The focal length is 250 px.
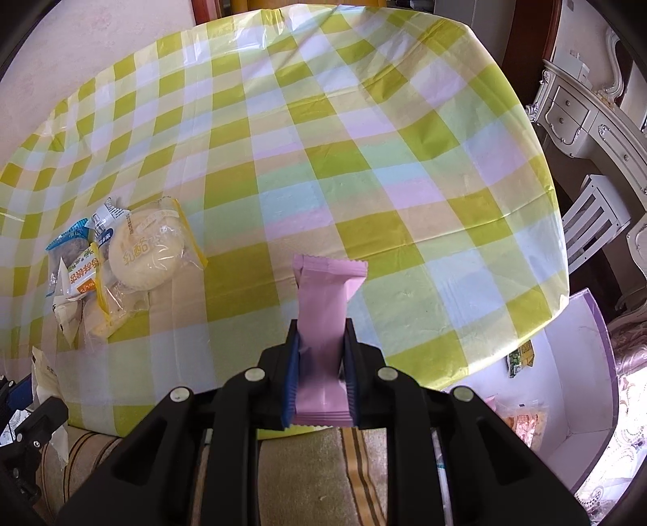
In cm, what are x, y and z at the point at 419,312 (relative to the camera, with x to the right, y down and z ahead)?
(6.9, 3.2, 16.5)

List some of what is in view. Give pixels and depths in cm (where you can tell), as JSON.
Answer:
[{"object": "white dresser", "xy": [586, 109]}, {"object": "pink wrapped snack", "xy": [324, 316], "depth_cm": 10.9}]

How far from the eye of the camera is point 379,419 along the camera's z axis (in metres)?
0.065

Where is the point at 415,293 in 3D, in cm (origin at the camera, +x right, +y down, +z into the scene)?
(6.7, 1.9, 17.2)

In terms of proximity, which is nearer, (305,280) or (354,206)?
(305,280)

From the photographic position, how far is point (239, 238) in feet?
0.656

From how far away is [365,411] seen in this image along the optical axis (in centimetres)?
6.7

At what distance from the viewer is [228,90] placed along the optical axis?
1.067 feet

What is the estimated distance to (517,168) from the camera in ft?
0.586

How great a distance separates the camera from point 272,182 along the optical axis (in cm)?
23.0

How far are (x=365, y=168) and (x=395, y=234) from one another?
0.083 meters

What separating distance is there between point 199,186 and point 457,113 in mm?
297

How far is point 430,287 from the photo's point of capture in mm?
173

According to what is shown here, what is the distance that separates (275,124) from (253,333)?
0.257m

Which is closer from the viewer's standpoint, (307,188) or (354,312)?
(354,312)

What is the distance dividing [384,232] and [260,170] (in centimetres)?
14.2

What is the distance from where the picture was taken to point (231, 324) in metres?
0.165

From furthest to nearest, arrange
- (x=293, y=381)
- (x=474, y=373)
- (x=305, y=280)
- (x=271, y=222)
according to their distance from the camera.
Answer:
1. (x=271, y=222)
2. (x=474, y=373)
3. (x=305, y=280)
4. (x=293, y=381)
